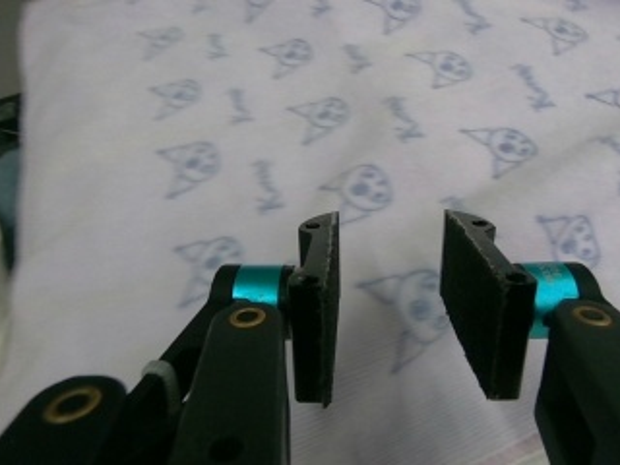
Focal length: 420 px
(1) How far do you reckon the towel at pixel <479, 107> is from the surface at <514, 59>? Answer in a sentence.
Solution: That's roughly 1.5 inches.
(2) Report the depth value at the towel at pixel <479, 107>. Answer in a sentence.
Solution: I'd estimate 7.0 inches.
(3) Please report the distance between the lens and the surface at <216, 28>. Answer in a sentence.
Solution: I'd estimate 10.0 inches.
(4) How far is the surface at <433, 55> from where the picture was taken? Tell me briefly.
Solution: 8.0 inches or so.
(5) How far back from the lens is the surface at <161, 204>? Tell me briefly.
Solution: Close to 7.3 inches.
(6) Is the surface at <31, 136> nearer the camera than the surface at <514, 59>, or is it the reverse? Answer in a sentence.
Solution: The closer one is the surface at <514, 59>.
